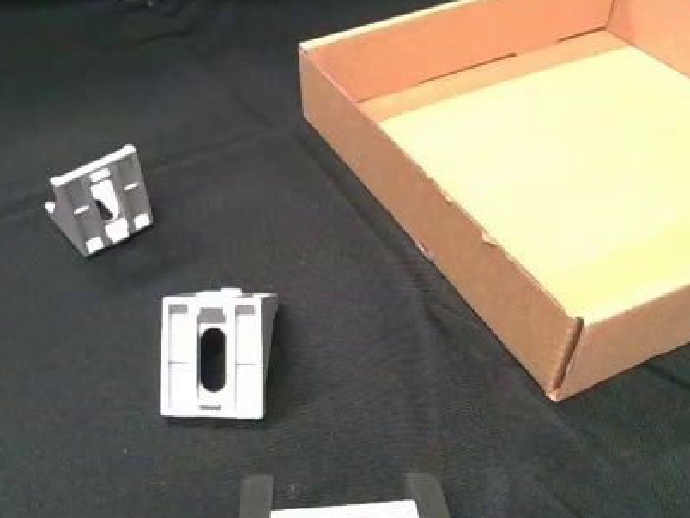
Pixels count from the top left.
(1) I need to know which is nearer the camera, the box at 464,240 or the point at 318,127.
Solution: The box at 464,240 is closer to the camera.
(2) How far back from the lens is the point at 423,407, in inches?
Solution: That's 8.9 inches.
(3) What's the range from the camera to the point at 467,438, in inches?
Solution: Roughly 8.6 inches from the viewpoint.
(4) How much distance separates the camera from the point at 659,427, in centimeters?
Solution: Looks like 22.3 centimeters.
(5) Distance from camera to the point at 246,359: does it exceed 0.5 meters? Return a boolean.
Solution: False
